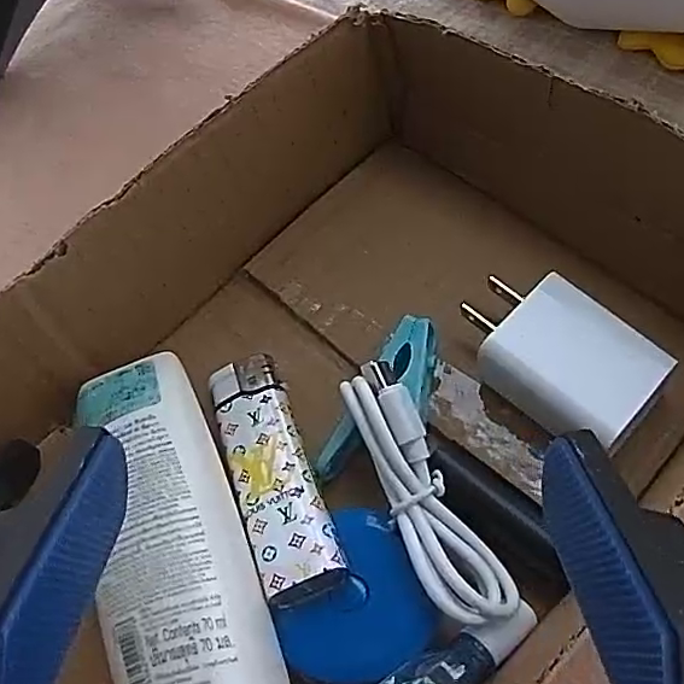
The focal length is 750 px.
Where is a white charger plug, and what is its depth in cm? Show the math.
Pixel: (570, 360)
Opposite edges: (517, 410), (596, 300)
Span in the image = sqrt((596 - 517)^2 + (410 - 300)^2) = 135 px
True span: about 3.8 cm
Depth = focal length * true span / span in the image = 750 * 3.8 / 135 = 21.1 cm
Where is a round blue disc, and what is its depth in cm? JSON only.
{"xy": [354, 601], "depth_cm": 17.6}
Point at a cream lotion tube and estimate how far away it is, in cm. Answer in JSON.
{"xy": [191, 591], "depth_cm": 16.8}
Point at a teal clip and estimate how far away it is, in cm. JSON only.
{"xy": [411, 345], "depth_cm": 21.5}
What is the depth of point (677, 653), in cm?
6.4
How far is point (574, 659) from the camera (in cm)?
17.1
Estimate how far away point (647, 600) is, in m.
0.07
